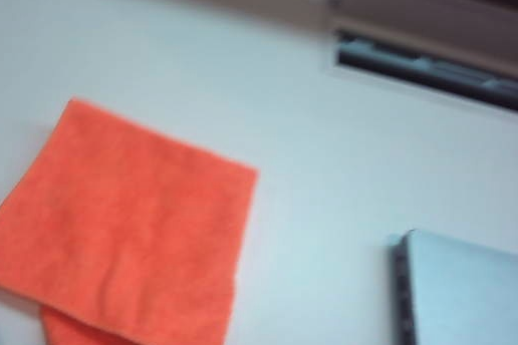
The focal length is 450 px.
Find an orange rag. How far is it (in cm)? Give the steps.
Pixel: (117, 263)
Edges: (2, 204), (233, 295)
Span in pixels = sqrt((233 - 2)^2 + (295 - 204)^2) = 248 px
Actual span ≈ 16.4 cm
Distance from the camera = focal length * actual span / span in pixels = 450 * 16.4 / 248 = 29.8 cm
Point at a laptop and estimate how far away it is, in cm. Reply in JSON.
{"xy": [458, 333], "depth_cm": 30.5}
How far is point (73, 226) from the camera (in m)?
0.30
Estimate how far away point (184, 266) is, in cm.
30.2
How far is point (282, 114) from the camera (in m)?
0.42
